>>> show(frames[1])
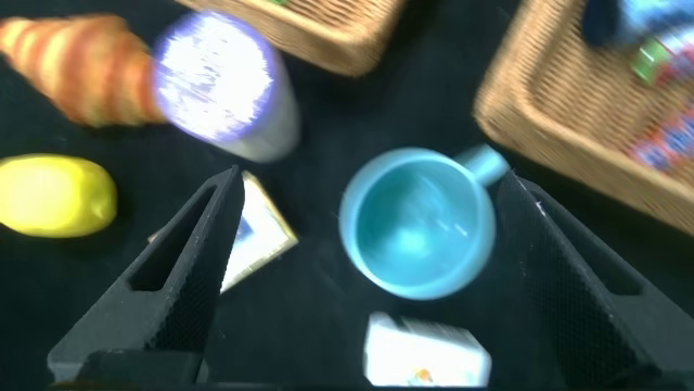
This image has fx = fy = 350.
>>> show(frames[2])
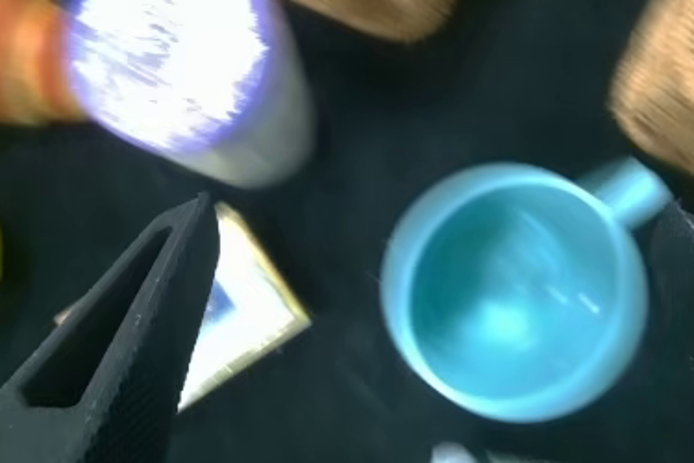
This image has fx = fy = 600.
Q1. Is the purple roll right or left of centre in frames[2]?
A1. left

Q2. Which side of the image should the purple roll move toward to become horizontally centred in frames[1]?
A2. right

